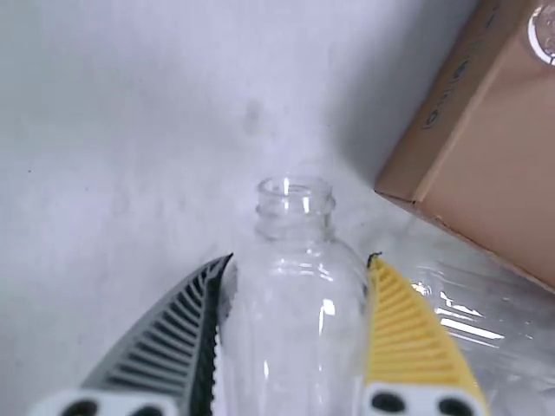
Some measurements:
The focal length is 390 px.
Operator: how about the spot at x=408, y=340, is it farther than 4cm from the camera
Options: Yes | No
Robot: Yes
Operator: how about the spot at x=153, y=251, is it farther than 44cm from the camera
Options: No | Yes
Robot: No
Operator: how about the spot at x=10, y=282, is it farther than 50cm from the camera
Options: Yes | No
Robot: No
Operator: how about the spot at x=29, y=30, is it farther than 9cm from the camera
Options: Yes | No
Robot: Yes
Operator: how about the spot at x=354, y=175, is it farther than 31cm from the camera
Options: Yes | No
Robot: No
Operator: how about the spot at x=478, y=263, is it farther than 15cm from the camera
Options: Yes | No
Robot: Yes
